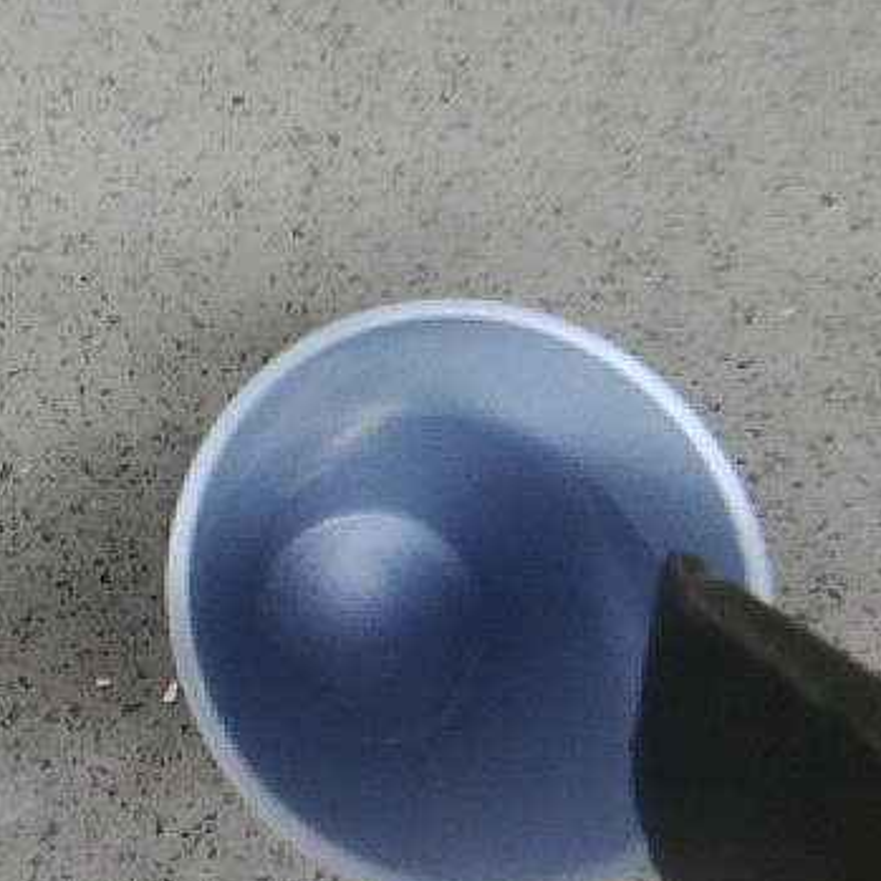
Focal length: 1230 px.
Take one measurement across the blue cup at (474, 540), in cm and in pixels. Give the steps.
Actual size ≈ 7.7 cm
Edge pixels: (318, 860), (578, 330)
Apparent size = √((578 - 318)² + (860 - 330)²) = 590 px
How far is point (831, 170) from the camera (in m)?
0.30
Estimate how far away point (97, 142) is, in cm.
28.8
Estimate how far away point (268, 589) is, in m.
0.26
